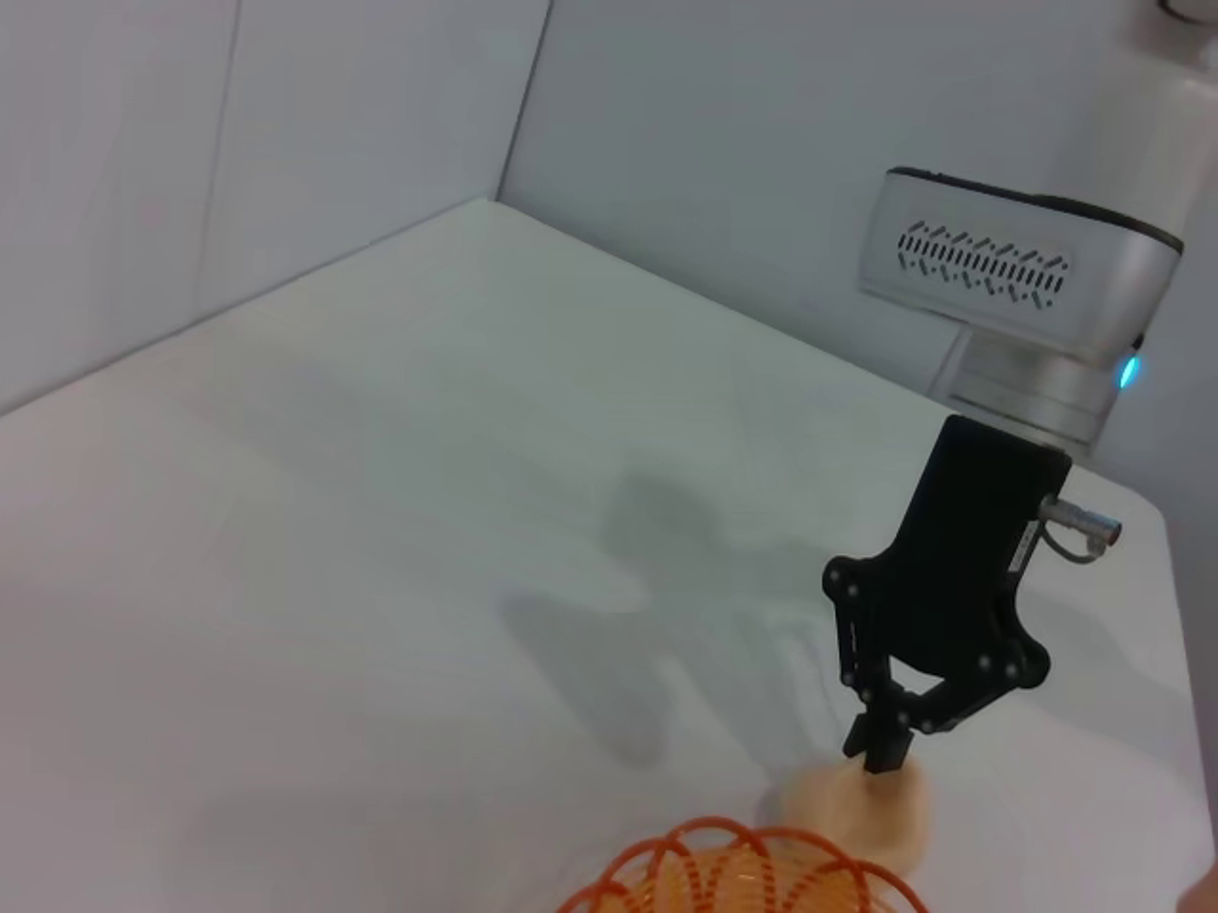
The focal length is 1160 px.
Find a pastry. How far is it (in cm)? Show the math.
Position in the image: (857, 809)
Edge pixels: (798, 772), (928, 828)
Span in pixels = √((928 − 798)² + (828 − 772)²) = 142 px
True span ≈ 5.5 cm
Depth = focal length × true span / span in pixels = 1160 × 5.5 / 142 = 44.9 cm
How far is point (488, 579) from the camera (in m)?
0.54
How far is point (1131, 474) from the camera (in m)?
0.87
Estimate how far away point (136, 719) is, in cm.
41.7
